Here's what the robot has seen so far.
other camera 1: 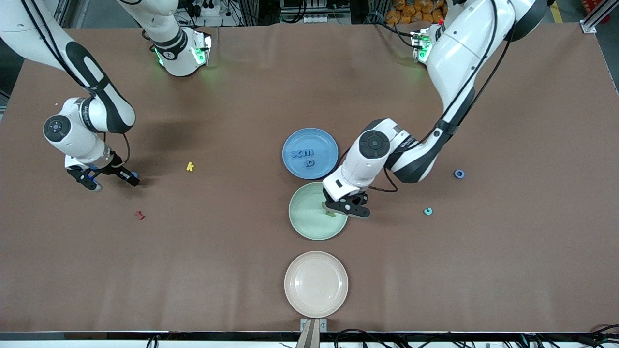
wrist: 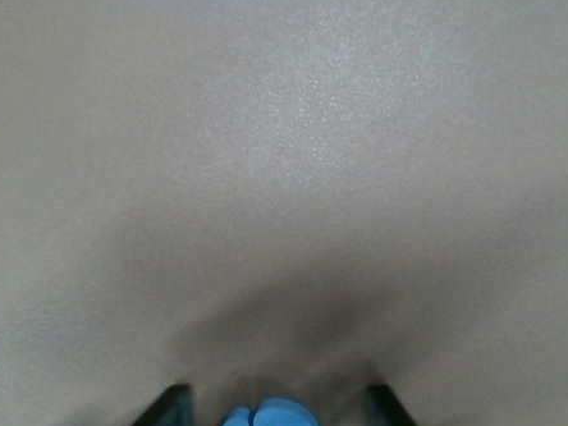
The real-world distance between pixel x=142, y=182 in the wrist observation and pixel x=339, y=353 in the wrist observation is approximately 8 cm.
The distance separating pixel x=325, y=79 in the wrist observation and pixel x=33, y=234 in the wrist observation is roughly 10 cm.
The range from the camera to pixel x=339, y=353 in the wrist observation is 15 cm.
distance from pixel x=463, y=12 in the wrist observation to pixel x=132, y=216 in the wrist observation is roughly 11 cm
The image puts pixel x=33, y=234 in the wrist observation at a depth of 15 cm.
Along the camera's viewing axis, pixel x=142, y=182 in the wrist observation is 15 cm out.
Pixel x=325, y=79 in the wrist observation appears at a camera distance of 14 cm.
